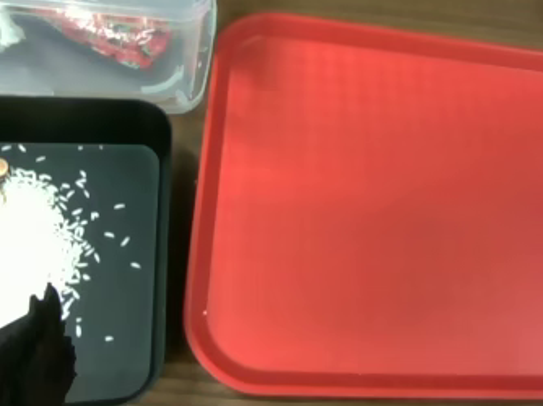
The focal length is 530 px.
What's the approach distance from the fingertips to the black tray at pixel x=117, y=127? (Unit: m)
0.257
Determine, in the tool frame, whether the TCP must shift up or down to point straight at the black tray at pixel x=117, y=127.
down
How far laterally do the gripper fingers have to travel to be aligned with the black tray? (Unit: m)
0.139 to the left
